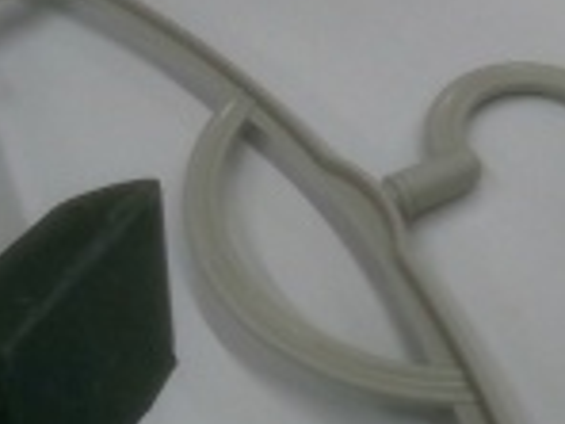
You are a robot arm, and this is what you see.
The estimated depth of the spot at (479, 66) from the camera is 0.266 m.
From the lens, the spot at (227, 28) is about 0.292 m away.
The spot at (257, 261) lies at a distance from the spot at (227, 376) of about 0.034 m.
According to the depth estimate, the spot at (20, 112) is 0.275 m from the camera.
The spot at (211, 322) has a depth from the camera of 0.217 m.
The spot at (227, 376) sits 0.207 m from the camera.
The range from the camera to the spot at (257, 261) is 0.227 m.
